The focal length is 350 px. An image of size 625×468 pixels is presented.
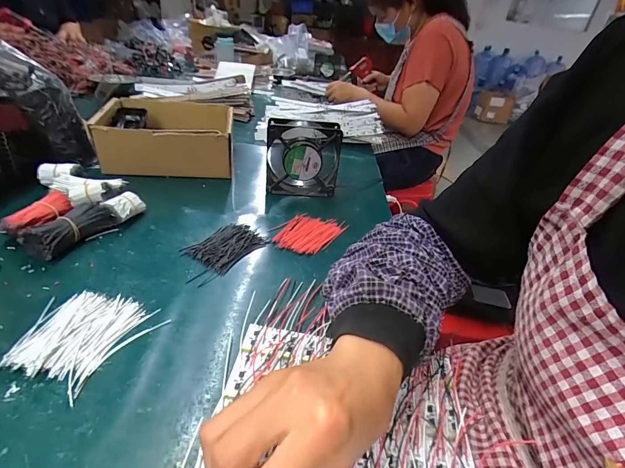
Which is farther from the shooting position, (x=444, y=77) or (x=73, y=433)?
(x=444, y=77)

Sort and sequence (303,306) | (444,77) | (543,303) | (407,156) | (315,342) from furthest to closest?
(407,156)
(444,77)
(303,306)
(315,342)
(543,303)

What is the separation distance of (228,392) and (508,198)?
0.887 feet

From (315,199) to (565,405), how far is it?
1.467ft

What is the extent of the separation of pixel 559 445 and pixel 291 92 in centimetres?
134.8

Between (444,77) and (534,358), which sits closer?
(534,358)

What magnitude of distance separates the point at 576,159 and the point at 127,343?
1.269ft

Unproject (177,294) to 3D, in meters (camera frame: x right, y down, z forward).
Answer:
(-0.147, 0.065, 0.379)

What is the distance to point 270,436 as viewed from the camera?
179 millimetres

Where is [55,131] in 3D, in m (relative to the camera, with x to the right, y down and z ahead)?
(-0.410, -0.163, 0.555)

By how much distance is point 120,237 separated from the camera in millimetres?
458

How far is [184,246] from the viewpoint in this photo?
1.473ft

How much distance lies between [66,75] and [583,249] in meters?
1.31

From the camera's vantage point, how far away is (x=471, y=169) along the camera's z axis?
33.9 cm

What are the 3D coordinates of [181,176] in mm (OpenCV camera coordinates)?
(-234, -102, 620)

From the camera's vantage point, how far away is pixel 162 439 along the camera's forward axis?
0.25 m

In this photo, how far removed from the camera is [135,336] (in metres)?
0.33

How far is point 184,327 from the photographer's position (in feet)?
1.13

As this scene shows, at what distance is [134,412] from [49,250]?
9.41 inches

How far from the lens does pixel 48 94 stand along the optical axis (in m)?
0.53

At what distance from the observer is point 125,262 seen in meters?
0.41

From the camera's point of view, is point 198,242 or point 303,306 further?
point 198,242

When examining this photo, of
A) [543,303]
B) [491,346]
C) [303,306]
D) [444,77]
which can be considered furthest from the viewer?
[444,77]
